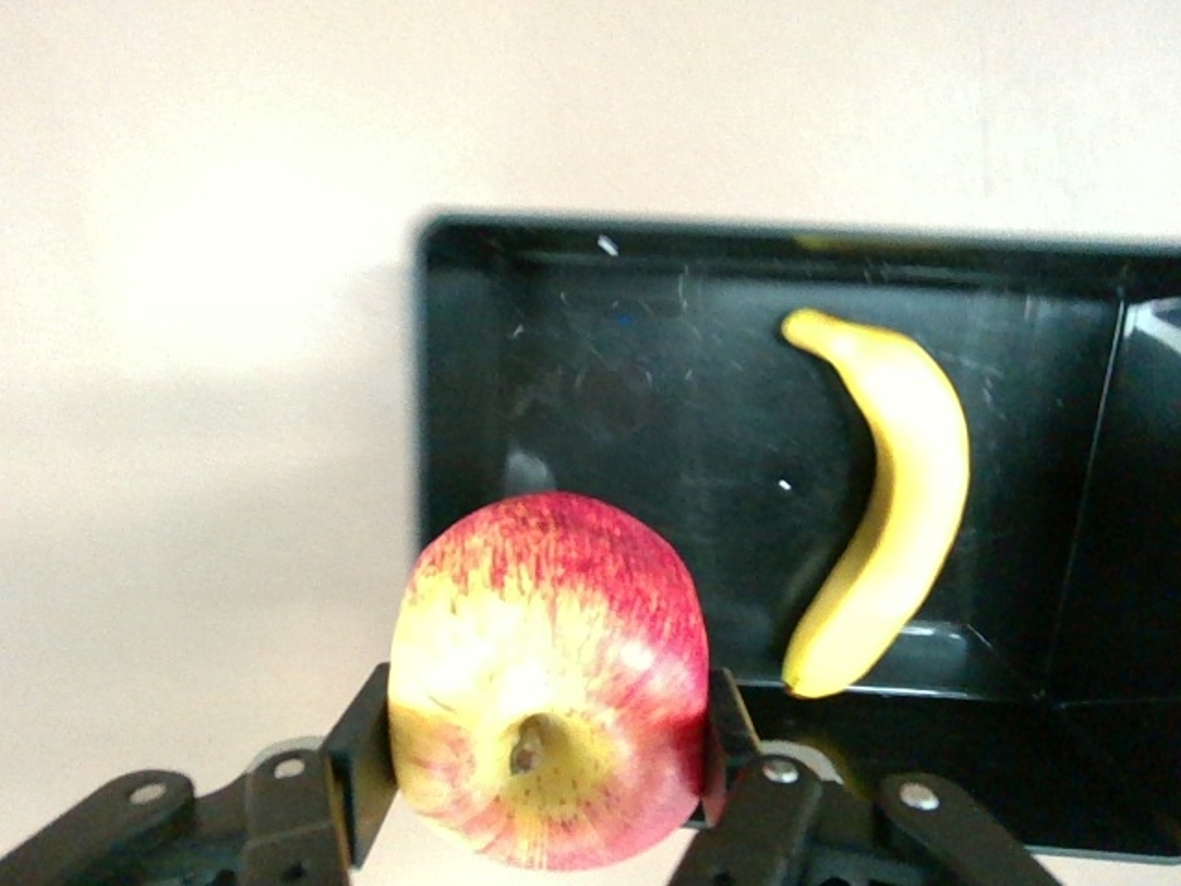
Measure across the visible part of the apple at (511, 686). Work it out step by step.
True size ≈ 6.2 cm
Edge pixels: (387, 699), (707, 666)
Size in the image = √((707 - 387)² + (699 - 666)²) = 322 px
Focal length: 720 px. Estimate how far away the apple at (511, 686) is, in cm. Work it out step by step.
Depth = focal length × true size / size in the image = 720 × 6.2 / 322 = 13.9 cm
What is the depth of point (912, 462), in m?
0.315
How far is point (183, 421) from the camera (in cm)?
37.1
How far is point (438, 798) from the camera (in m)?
0.132
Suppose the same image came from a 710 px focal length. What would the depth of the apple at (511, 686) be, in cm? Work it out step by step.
Depth = focal length × true size / size in the image = 710 × 6.2 / 322 = 13.7 cm
